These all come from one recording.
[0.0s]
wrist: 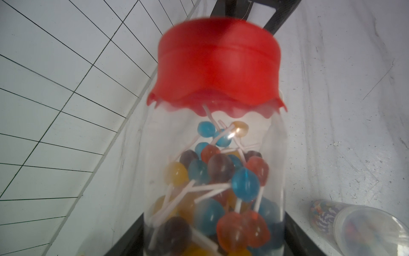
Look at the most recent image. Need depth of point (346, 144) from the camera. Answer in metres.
The depth of point (346, 144) is 0.254 m.
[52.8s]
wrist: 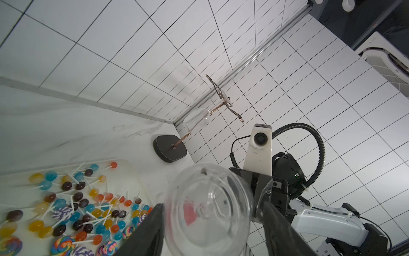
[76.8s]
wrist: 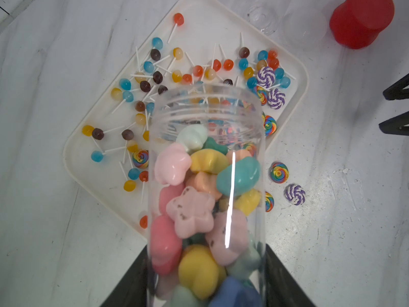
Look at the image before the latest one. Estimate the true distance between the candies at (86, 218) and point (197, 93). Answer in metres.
The real-world distance between the candies at (86, 218) and point (197, 93) is approximately 0.663 m.
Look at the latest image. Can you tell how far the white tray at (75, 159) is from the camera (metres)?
Along the camera's viewing axis, the white tray at (75, 159) is 0.232 m out.
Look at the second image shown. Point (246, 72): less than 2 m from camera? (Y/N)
Y.
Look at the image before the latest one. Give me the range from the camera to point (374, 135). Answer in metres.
Point (374, 135) appears at a camera distance of 0.619 m.
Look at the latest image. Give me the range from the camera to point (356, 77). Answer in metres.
The estimated depth of point (356, 77) from the camera is 0.253 m.
